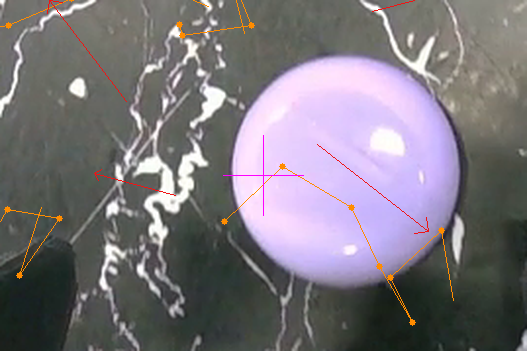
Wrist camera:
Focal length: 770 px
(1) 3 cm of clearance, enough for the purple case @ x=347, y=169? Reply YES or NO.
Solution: NO
